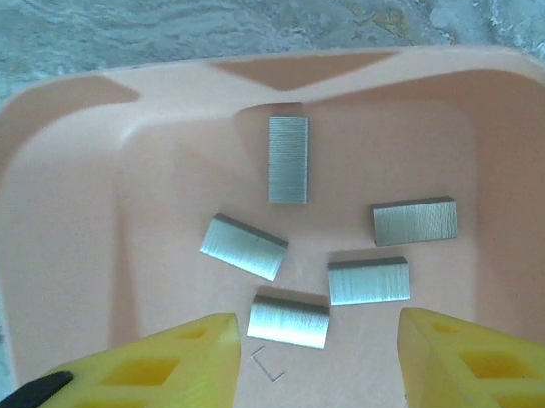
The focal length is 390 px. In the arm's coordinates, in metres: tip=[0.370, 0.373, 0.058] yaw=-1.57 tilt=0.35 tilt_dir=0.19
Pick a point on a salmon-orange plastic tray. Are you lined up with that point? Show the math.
Salmon-orange plastic tray: at (533, 194)
Going straight down, the gripper lands at: (325, 283)
Error right in the picture ≈ 0.054 m
Error up in the picture ≈ 0.031 m
Picture right, in the arm's axes = (cos(yaw), sin(yaw)) = (cos(-1.57), sin(-1.57)) = (0.001, -1.000)
Picture up, in the arm's axes = (-sin(yaw), cos(yaw)) = (1.000, 0.001)
Move = error right × picture right + error up × picture up = 0.054 × (0.001, -1.000) + 0.031 × (1.000, 0.001) = (0.031, -0.054) m
Goal = tip + move = (0.370, 0.373) + (0.031, -0.054) = (0.401, 0.319) m
Length of the move = √(0.031² + (-0.054)²) = 0.062 m
Lined up (within 0.02 m)? 0.062 ≥ 0.02, so no
